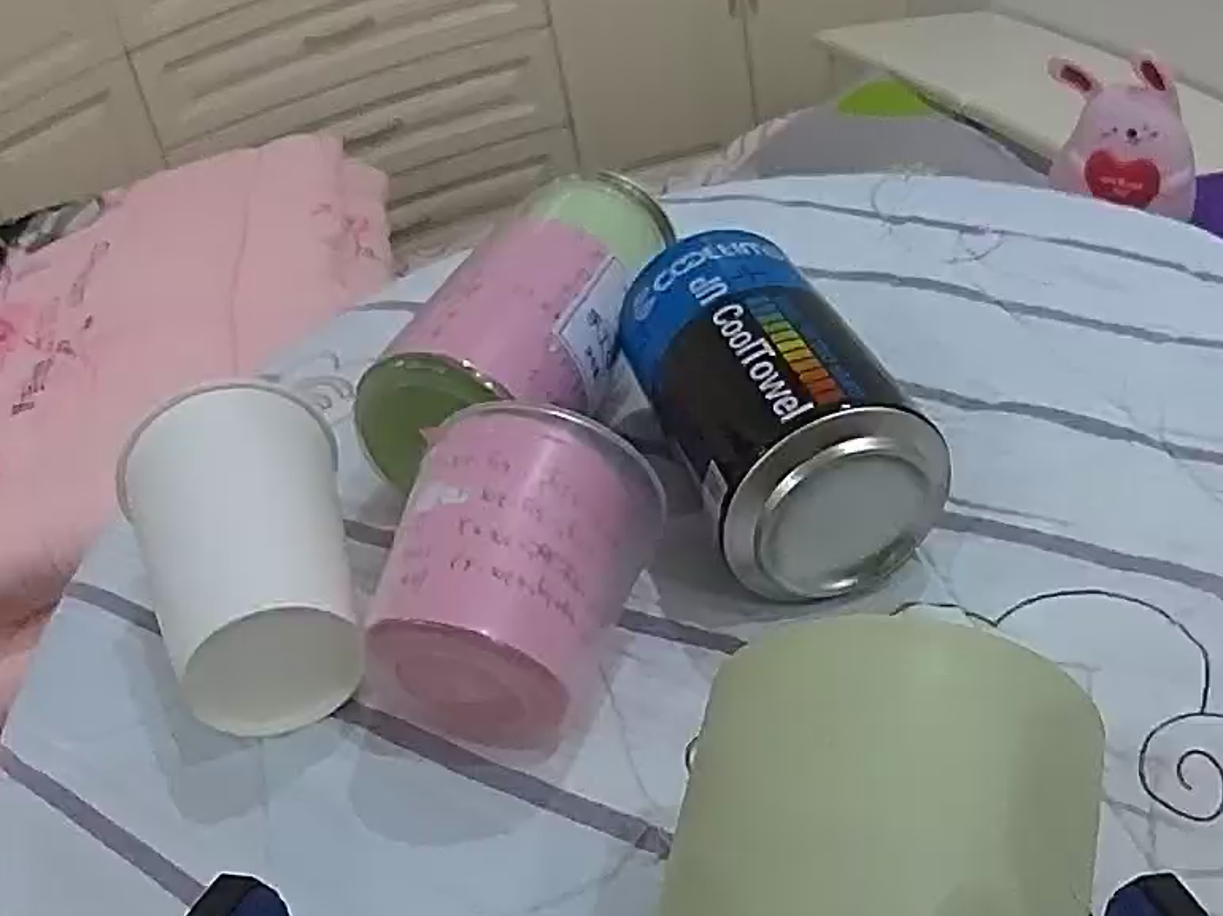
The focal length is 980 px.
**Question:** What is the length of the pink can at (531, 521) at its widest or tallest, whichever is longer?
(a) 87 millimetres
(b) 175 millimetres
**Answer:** (a) 87 millimetres

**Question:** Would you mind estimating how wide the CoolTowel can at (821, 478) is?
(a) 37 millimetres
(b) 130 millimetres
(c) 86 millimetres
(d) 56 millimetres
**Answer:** (d) 56 millimetres

